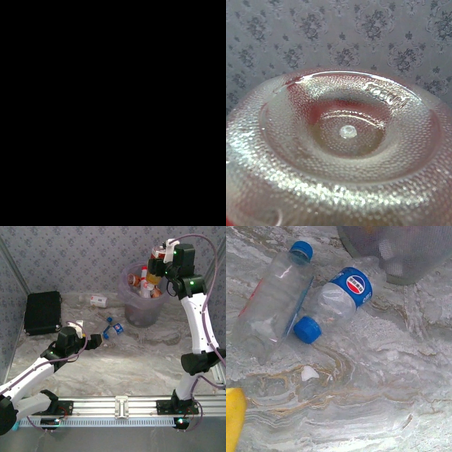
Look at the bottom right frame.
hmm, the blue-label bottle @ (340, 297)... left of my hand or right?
left

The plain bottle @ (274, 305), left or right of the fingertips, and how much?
left by 85 millimeters

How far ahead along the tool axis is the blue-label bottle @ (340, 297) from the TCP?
195 millimeters

